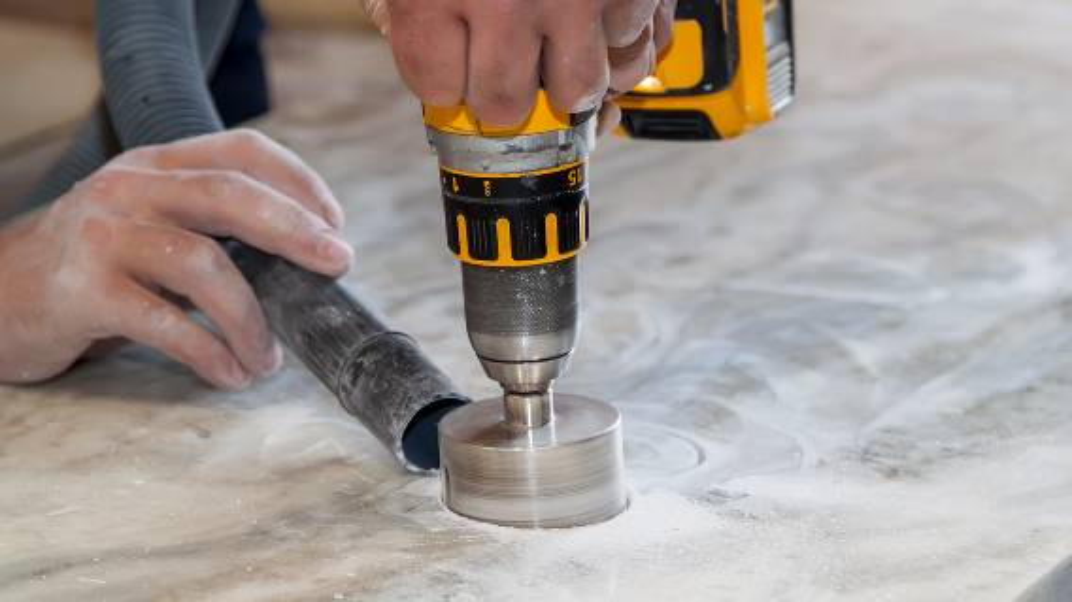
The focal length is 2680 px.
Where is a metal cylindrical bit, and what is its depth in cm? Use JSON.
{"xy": [535, 465], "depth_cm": 98.4}
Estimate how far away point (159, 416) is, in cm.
113.8
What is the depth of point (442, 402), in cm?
105.4
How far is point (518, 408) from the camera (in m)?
0.993
